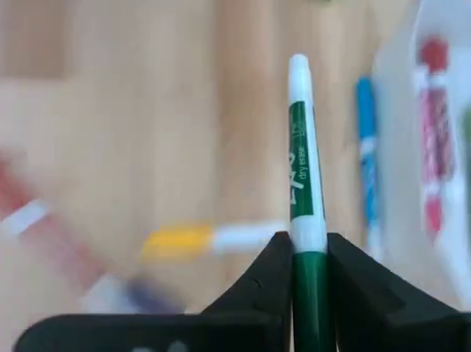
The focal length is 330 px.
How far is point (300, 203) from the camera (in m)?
0.10
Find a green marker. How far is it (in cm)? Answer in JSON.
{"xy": [302, 175], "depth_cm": 10.4}
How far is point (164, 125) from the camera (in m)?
0.22
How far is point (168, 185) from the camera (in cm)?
21.5
